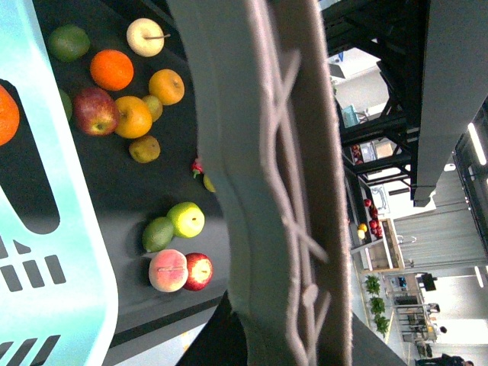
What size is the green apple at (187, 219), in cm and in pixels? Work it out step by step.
Actual size ≈ 7.9 cm
Endpoints: (180, 203), (194, 236)
Apparent size = √((194 - 180)² + (236 - 203)²) = 36 px
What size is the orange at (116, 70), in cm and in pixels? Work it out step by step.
Actual size ≈ 7.8 cm
Endpoints: (90, 70), (133, 70)
Apparent size = 133 - 90 = 43 px
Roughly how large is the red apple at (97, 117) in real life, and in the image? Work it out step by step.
Actual size ≈ 8.0 cm
Endpoints: (91, 87), (101, 135)
Apparent size = √((101 - 91)² + (135 - 87)²) = 49 px
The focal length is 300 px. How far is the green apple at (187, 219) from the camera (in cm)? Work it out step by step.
Depth = focal length · actual size / apparent size = 300 · 7.9 / 36 = 65.8 cm
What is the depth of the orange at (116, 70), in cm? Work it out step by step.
Depth = focal length · actual size / apparent size = 300 · 7.8 / 43 = 54.4 cm
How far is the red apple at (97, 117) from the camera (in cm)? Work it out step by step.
Depth = focal length · actual size / apparent size = 300 · 8.0 / 49 = 49.0 cm
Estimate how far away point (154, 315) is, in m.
0.578
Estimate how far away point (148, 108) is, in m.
0.607
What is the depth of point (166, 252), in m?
0.594
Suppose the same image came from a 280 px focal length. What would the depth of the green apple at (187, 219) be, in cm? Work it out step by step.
Depth = focal length · actual size / apparent size = 280 · 7.9 / 36 = 61.4 cm
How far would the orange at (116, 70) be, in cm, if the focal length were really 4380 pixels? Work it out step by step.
Depth = focal length · actual size / apparent size = 4380 · 7.8 / 43 = 794.5 cm
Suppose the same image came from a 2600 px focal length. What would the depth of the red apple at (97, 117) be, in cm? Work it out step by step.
Depth = focal length · actual size / apparent size = 2600 · 8.0 / 49 = 424.5 cm
